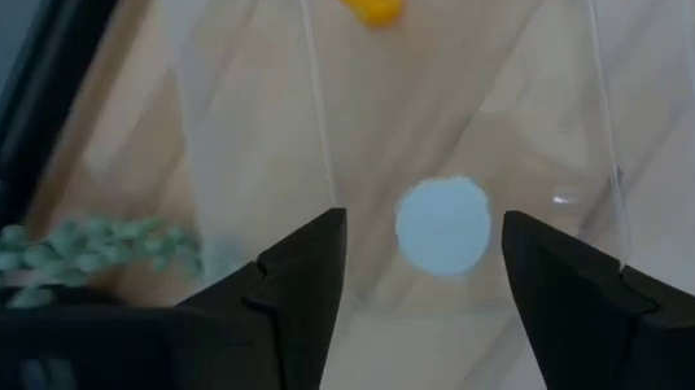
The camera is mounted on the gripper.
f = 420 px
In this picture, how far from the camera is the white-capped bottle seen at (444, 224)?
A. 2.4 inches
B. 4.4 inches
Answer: B.
